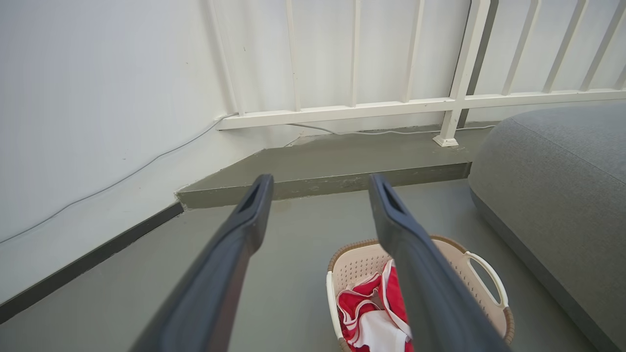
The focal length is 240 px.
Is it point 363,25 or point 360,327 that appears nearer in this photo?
point 360,327

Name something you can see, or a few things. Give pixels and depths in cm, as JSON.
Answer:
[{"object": "laundry basket", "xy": [359, 266], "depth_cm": 53.2}]

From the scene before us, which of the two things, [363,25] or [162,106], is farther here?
[363,25]

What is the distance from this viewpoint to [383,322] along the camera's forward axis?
1.462ft

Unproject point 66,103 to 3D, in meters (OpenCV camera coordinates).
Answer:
(-0.548, -0.142, 0.504)

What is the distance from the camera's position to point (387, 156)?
0.916m

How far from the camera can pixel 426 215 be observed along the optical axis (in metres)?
0.738

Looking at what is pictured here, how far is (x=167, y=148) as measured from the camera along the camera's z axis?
711 mm

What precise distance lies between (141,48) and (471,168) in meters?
0.946

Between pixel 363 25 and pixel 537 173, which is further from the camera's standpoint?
pixel 363 25

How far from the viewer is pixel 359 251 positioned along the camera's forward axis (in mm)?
504

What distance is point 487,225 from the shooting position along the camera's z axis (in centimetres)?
69.2

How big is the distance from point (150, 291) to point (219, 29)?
0.735m

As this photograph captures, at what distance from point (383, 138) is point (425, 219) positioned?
0.427 m

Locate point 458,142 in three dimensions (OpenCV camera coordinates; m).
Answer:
(0.611, -0.106, 0.984)

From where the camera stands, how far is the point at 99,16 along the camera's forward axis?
49.8 cm

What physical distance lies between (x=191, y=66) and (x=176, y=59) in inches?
1.75

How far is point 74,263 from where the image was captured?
608mm
